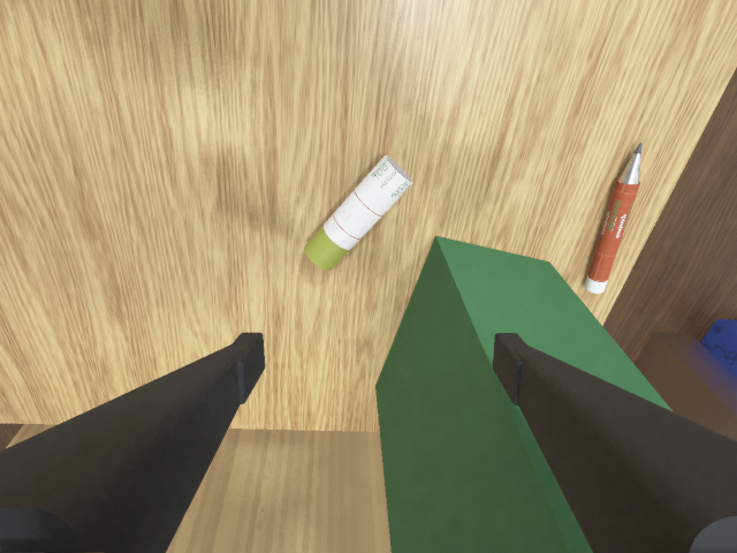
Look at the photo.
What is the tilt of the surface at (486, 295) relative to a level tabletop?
About 90°.
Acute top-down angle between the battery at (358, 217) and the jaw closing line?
About 48°.
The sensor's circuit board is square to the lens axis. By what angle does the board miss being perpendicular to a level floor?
About 57°.
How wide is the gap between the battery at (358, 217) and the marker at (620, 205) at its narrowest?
About 11.9 cm.
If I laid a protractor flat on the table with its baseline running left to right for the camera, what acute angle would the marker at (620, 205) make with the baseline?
About 89°.
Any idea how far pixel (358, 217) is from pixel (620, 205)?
About 15.1 cm.
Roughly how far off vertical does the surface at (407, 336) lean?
About 0°.
